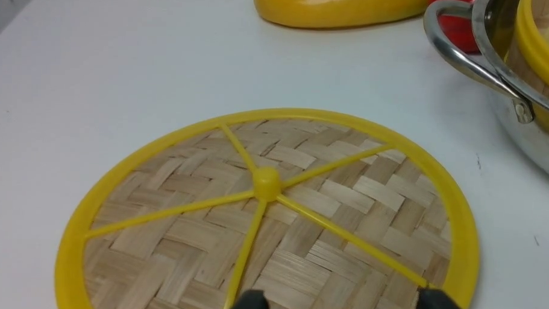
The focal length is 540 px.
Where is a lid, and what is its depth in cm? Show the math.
Location: (288, 203)
Endpoints: (59, 255), (478, 255)
Size in the image = 478 − 59 = 419 px
Physical size ≈ 21.3 cm
Depth = focal length × physical size / size in the image = 540 × 21.3 / 419 = 27.5 cm
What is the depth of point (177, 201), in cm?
29.2
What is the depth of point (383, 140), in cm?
34.4
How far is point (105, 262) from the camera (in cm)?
26.9
